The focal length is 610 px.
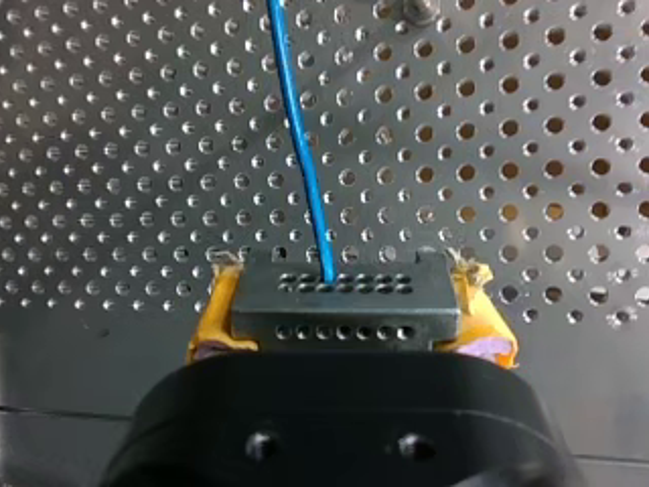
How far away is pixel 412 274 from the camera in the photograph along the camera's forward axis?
11.9cm

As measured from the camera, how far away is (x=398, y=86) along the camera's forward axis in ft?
0.982

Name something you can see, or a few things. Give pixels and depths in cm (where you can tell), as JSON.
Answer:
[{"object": "dark grey connector", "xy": [341, 295], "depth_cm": 11.4}, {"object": "perforated table", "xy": [572, 153], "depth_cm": 27.8}, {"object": "blue cable", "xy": [307, 153]}]

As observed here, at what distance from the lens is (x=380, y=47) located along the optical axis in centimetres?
30.1

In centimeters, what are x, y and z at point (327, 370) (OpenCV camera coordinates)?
(0.0, 1.8, 8.4)

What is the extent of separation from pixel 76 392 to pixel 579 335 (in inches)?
11.58

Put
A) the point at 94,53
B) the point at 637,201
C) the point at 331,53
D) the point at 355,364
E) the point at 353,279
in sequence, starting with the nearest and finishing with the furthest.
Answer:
the point at 355,364 < the point at 353,279 < the point at 637,201 < the point at 331,53 < the point at 94,53

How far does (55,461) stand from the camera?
1.281 feet

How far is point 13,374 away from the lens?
0.394 meters

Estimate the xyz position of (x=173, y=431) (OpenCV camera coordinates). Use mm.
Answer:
(-19, 23, 75)

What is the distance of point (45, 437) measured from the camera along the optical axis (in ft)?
1.283

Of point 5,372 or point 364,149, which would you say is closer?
point 364,149

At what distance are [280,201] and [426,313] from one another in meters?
0.223

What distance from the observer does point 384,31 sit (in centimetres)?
29.9

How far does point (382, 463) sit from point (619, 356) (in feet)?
0.824

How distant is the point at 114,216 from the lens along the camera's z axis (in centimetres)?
35.9

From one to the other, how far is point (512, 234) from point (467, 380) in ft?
0.728

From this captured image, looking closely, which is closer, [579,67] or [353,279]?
[353,279]
